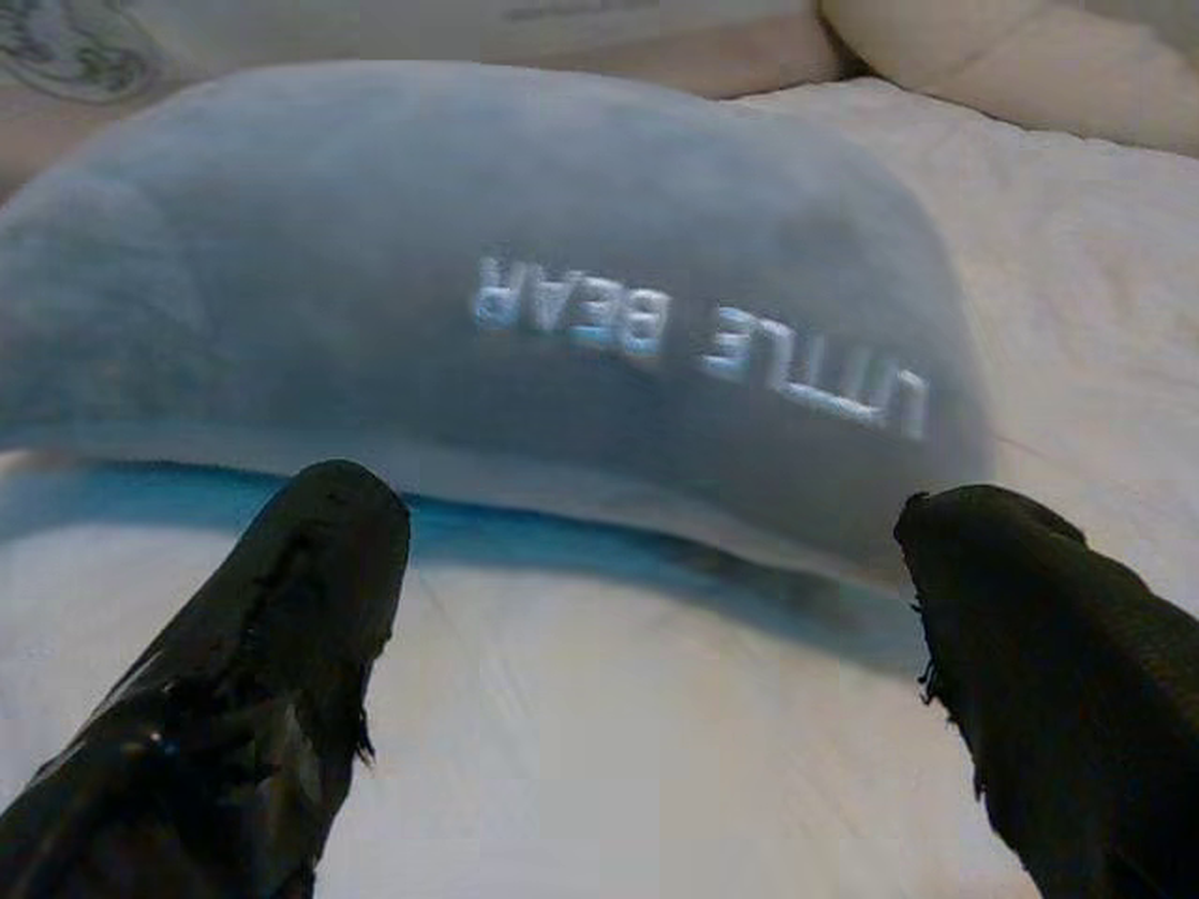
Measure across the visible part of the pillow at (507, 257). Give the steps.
Actual size ≈ 16.8 cm
Endpoints: (469, 501), (536, 72)
Apparent size = sqrt((536 - 469)^2 + (501 - 72)^2) = 434 px
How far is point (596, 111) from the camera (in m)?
0.275
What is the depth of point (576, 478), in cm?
25.9
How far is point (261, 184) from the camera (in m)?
0.249
